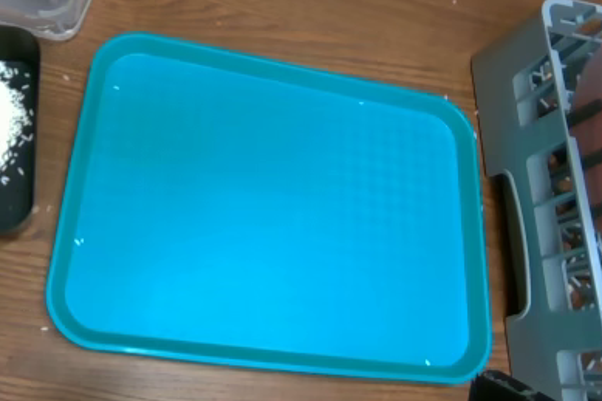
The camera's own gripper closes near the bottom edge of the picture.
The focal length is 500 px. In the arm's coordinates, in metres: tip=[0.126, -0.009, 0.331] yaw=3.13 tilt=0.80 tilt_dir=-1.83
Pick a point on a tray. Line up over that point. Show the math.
Tray: at (268, 248)
Going straight down, the gripper lands at: (127, 378)
Gap right in the image ≈ 0.123 m
Gap up in the image ≈ 0.116 m
Image right, in the arm's axes = (cos(yaw), sin(yaw)) = (cos(3.13), sin(3.13)) = (-1.000, 0.012)
Image up, in the arm's axes = (-sin(yaw), cos(yaw)) = (-0.012, -1.000)
Move = gap right × image right + gap up × image up = 0.123 × (-1.000, 0.012) + 0.116 × (-0.012, -1.000) = (-0.124, -0.115) m
Goal = tip + move = (0.126, -0.009) + (-0.124, -0.115) = (0.002, -0.124) m
Length of the move = √((-0.124)² + (-0.115)²) = 0.169 m
Already lined up (within 0.02 m)? 0.169 ≥ 0.02, so no
